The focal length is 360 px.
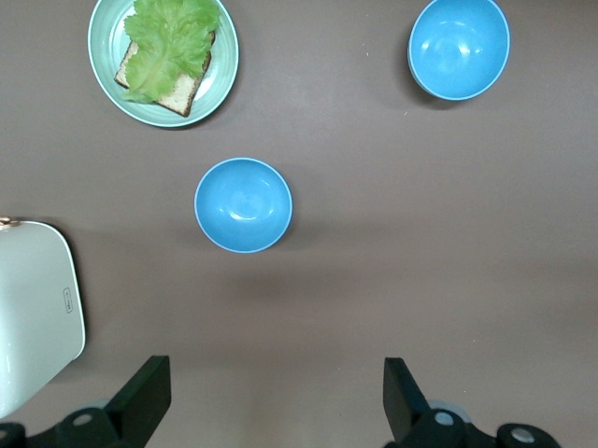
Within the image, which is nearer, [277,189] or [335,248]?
[277,189]

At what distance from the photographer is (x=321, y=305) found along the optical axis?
59.2 centimetres

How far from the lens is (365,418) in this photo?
0.640 metres

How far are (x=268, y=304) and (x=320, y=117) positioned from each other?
0.304 m

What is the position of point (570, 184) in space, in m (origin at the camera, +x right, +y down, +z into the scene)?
(0.422, -0.069, 0.563)

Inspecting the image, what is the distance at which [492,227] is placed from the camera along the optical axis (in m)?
0.574

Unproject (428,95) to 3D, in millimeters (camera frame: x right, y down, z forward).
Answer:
(186, -195, 529)

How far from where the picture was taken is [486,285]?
59.4 centimetres

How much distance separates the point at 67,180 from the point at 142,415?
52.6 cm

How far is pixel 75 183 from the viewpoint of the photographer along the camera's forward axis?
0.538 meters

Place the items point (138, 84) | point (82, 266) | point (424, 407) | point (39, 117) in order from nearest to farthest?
point (424, 407), point (138, 84), point (39, 117), point (82, 266)

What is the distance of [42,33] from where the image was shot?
495 mm

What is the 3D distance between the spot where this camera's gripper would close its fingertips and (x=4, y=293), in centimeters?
41.0

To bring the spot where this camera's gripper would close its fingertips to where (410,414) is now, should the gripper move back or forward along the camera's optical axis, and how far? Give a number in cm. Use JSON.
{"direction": "back", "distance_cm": 5.1}

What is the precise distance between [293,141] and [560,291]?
0.507 metres

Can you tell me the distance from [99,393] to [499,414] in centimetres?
70.5

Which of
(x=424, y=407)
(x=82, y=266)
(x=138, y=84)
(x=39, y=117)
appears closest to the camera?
(x=424, y=407)

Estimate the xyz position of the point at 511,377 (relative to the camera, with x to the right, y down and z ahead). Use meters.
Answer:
(0.370, 0.264, 0.633)

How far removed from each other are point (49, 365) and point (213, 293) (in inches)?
9.31

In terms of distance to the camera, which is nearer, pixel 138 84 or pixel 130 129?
pixel 138 84

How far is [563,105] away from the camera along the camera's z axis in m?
0.538

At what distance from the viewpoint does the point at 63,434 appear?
0.098 meters

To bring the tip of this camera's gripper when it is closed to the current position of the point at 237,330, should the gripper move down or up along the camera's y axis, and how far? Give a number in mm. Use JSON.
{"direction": "down", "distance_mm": 108}

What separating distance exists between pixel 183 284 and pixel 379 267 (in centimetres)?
31.5

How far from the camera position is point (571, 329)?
616 mm

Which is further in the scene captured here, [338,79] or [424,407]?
[338,79]

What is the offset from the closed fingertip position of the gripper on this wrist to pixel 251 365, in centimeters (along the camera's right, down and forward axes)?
(-7.4, 17.0, 44.6)
